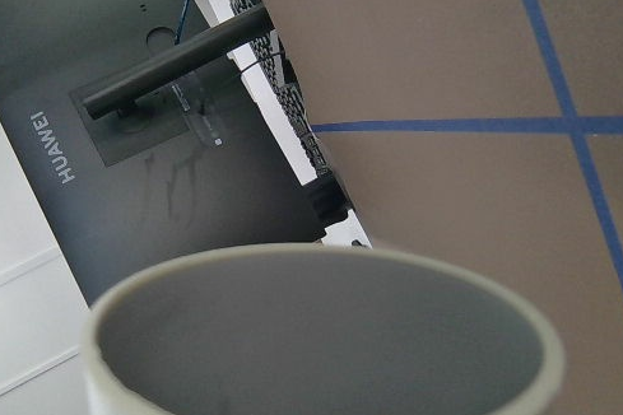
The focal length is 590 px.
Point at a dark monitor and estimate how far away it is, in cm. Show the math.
Location: (136, 157)
Opposite edges: (26, 174), (239, 73)
Apparent size = sqrt((239 - 26)^2 + (174 - 73)^2) = 236 px
Physical size: about 31.6 cm
Depth = focal length * physical size / apparent size = 590 * 31.6 / 236 = 79.0 cm
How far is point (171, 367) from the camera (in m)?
0.142
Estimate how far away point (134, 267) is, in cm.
74.5
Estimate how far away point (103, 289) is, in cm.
73.8
